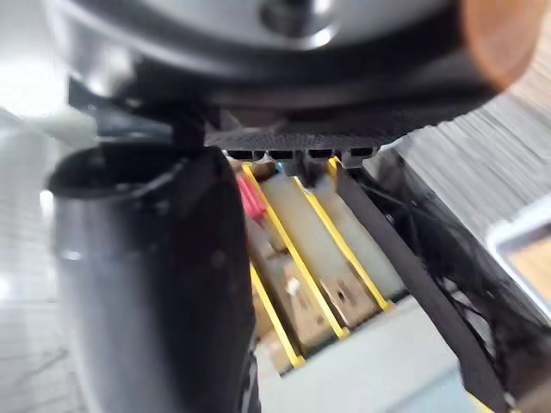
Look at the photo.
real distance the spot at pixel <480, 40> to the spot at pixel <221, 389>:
4 in
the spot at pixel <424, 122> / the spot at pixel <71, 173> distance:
3 in
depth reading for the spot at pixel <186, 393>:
2 in
